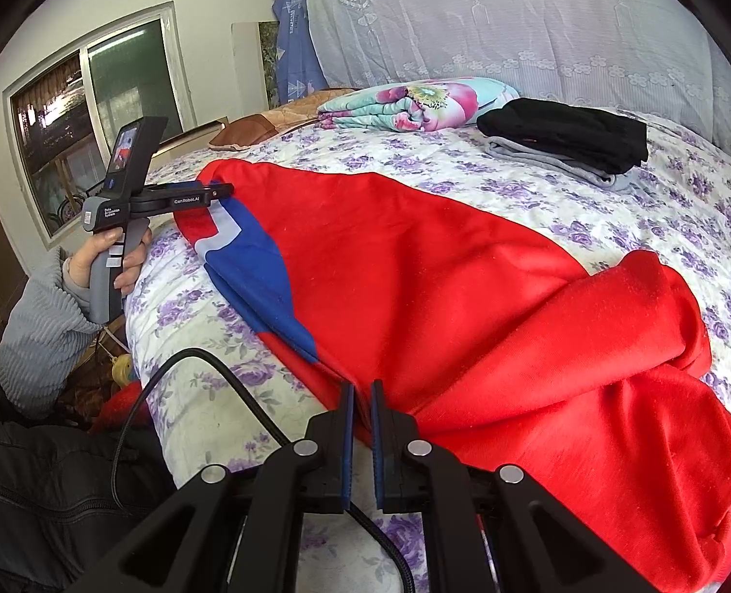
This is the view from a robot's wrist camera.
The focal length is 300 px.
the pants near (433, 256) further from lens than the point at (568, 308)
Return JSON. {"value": true}
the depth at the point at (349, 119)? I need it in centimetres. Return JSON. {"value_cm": 67.9}
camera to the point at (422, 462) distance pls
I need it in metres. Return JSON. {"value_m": 0.067}
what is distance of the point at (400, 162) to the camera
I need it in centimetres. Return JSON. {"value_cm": 39.9}
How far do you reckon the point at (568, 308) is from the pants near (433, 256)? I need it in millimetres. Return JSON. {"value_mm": 85}
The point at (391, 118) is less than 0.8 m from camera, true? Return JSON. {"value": true}
